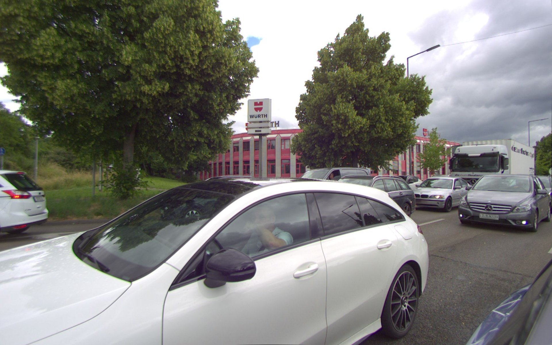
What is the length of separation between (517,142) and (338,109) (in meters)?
11.4

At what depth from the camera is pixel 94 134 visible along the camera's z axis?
12258mm

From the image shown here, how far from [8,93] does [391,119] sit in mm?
18364

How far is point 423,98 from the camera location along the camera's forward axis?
1871 centimetres

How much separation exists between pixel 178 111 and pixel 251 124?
49.4 ft

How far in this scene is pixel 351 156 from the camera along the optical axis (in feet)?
70.5

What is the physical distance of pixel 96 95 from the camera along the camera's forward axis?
10.4 m

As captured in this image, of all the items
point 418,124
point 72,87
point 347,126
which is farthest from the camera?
point 418,124

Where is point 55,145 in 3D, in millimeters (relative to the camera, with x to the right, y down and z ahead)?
(-8660, -917, 11376)

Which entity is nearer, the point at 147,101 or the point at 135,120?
the point at 147,101

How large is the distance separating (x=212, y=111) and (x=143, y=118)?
2769 millimetres

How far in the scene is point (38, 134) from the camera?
10.7 metres

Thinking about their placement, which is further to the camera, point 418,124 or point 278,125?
point 278,125

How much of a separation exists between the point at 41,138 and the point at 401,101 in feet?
57.4

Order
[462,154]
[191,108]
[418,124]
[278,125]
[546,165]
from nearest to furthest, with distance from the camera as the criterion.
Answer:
[191,108]
[462,154]
[418,124]
[278,125]
[546,165]

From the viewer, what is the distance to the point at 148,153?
1312 cm

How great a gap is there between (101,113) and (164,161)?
182 inches

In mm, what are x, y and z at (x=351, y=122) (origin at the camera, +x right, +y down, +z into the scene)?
(4382, -2485, 15785)

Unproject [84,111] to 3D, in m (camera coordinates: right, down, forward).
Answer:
(-7.07, -2.11, 10.76)

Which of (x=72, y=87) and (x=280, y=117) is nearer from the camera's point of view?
(x=72, y=87)

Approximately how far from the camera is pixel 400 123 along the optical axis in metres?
18.1

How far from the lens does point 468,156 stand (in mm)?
18440

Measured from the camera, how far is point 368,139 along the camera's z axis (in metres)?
17.3
